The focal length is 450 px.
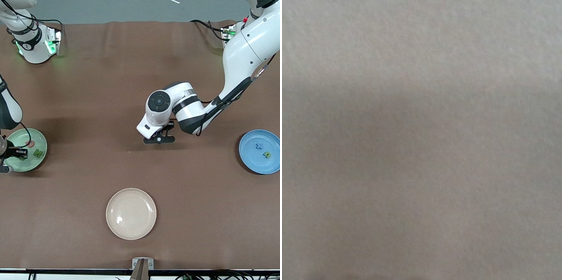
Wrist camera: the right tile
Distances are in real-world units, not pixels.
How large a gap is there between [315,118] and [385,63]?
0.026 metres

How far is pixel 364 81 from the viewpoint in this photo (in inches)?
5.32

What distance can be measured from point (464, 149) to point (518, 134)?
0.054ft

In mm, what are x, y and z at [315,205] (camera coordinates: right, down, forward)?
(-34, 21, 140)

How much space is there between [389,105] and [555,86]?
0.049 m

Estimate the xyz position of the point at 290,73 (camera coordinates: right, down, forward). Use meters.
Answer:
(-0.039, -0.020, 0.134)

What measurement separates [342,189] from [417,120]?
0.032 metres

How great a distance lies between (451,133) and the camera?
5.45 inches

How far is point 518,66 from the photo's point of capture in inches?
5.35

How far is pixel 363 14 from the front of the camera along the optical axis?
132mm

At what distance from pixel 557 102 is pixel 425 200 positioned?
0.161 ft

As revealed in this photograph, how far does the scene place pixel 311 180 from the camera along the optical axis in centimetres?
13.9

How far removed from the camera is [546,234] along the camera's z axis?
14.4 cm

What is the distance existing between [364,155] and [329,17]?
0.041m

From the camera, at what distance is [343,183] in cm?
14.0

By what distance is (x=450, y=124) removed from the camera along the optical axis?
0.452 feet

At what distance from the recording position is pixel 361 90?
5.33 inches

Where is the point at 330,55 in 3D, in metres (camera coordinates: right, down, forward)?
(-0.027, -0.024, 0.134)
